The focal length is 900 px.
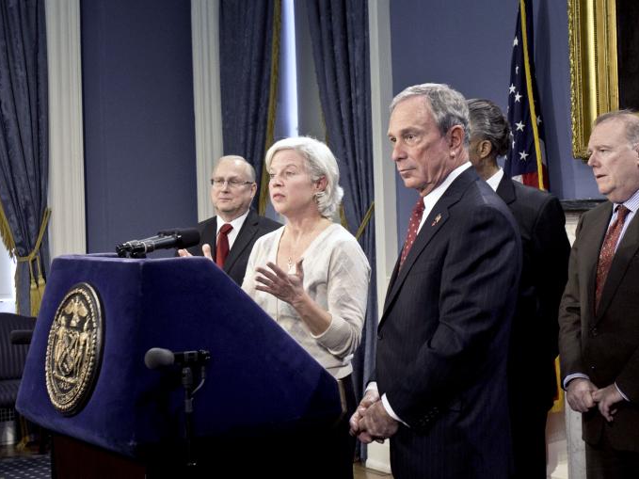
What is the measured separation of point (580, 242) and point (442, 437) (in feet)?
4.28

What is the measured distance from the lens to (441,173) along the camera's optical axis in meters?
2.13

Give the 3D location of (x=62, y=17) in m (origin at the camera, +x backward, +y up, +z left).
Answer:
(-6.30, 1.55, 1.80)

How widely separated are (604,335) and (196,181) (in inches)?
183

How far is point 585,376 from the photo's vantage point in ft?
9.34

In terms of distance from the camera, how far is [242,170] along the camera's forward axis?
4.06m

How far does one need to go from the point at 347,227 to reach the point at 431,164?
12.1 ft

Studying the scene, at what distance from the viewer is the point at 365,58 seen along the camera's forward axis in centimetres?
569

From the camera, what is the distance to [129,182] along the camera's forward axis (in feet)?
21.6

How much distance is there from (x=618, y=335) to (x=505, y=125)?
78 centimetres

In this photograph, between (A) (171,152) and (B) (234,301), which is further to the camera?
(A) (171,152)

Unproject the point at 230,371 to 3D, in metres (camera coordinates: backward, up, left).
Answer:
(-1.79, -0.26, 0.18)

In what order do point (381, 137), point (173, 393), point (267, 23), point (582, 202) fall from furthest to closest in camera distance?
1. point (267, 23)
2. point (381, 137)
3. point (582, 202)
4. point (173, 393)

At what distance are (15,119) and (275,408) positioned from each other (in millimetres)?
4915

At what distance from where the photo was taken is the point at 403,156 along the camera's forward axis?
6.94 feet

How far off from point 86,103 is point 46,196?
0.73 m

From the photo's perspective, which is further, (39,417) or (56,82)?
(56,82)

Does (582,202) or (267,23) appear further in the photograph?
(267,23)

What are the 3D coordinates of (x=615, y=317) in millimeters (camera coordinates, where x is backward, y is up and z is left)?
(-2768, -240, -907)

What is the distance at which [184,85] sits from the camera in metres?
6.94

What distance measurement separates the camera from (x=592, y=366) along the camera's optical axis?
282 cm

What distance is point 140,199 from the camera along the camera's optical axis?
6661 mm

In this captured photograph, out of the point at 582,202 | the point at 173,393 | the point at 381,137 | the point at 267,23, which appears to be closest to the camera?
the point at 173,393
